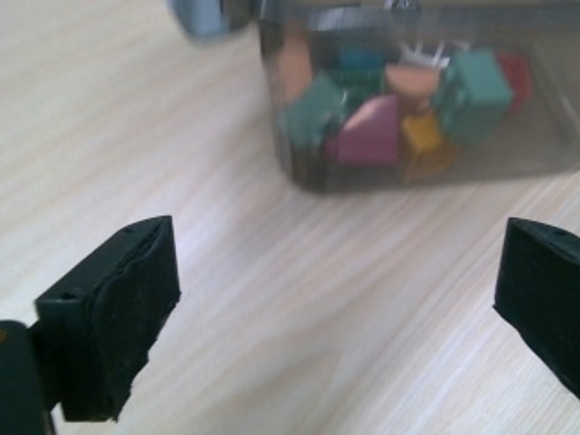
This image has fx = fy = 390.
Query: What is the depth value of point x=466, y=372?
Result: approx. 0.187m
Query: What is the depth value of point x=537, y=89?
Result: approx. 0.147m
Query: What is the depth value of point x=542, y=218?
Result: approx. 0.223m
Query: What is the depth value of point x=573, y=283?
Result: approx. 0.071m
